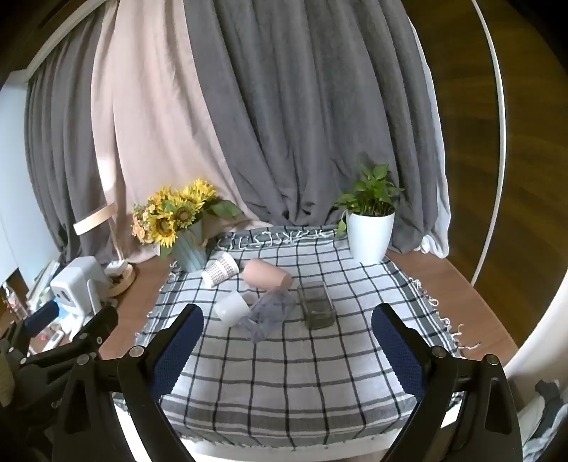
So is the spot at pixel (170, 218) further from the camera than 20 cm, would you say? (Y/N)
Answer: Y
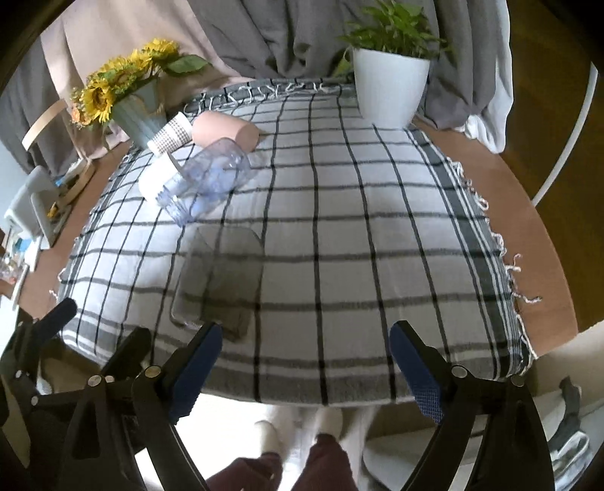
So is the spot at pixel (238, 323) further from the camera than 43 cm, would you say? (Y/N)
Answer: N
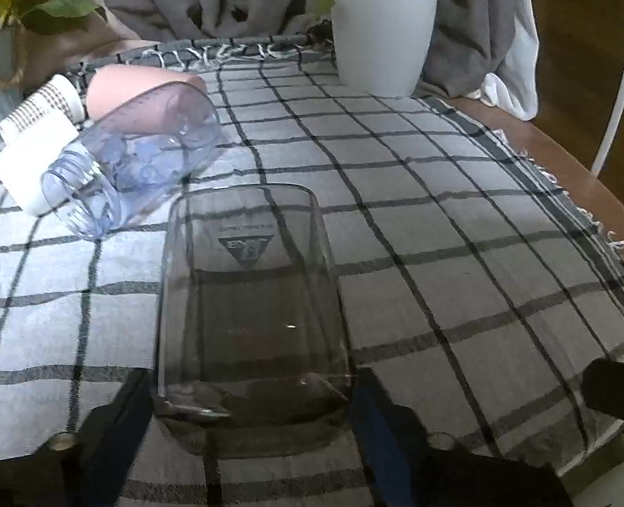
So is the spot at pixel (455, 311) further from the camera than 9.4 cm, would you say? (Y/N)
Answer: Y
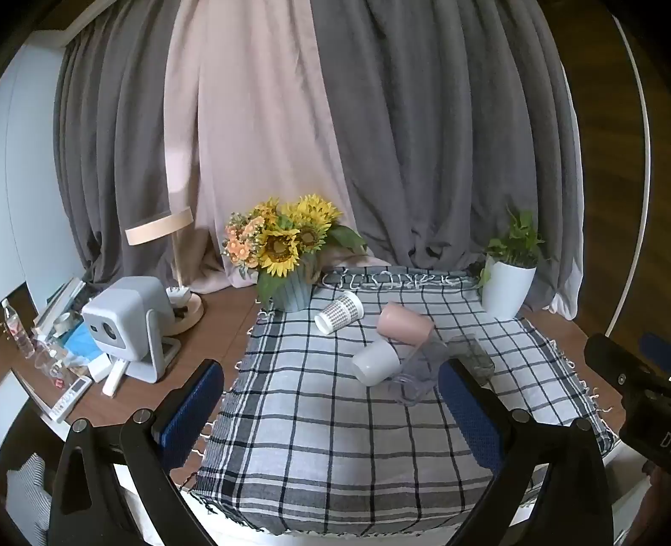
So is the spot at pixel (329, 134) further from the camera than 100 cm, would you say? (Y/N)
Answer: N
